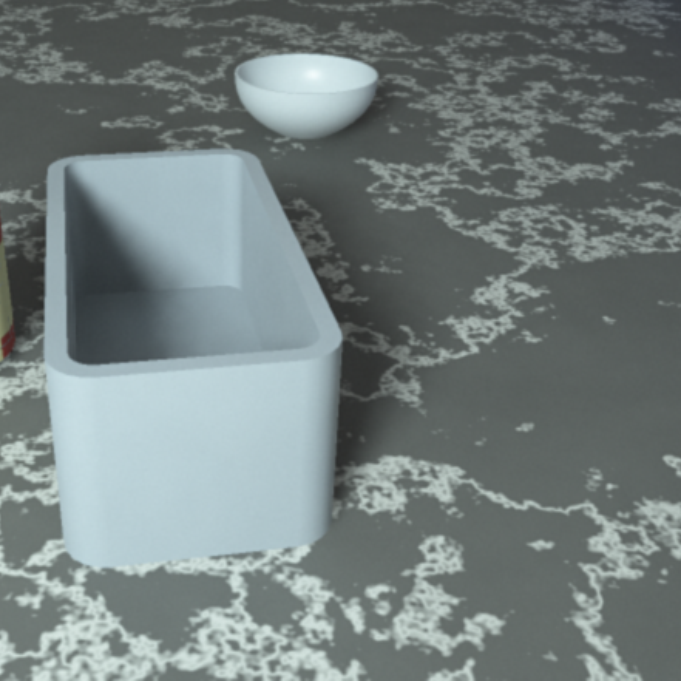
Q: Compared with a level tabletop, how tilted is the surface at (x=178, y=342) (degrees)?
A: 0 degrees
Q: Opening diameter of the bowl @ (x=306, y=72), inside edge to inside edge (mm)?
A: 98 millimetres
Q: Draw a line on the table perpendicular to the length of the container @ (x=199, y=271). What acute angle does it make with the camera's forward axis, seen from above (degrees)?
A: 76 degrees
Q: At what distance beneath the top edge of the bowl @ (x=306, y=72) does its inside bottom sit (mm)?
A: 36 millimetres
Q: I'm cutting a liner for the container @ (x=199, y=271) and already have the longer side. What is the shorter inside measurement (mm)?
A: 82 millimetres
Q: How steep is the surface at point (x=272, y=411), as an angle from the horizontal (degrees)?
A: 90 degrees
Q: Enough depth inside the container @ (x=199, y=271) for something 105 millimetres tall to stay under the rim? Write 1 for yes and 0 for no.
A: 0
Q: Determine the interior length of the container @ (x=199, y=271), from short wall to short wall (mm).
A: 179 millimetres
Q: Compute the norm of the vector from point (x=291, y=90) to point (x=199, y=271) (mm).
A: 306 millimetres
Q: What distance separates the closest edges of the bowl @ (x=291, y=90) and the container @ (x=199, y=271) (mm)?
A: 206 millimetres
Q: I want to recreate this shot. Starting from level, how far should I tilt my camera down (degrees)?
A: 31 degrees
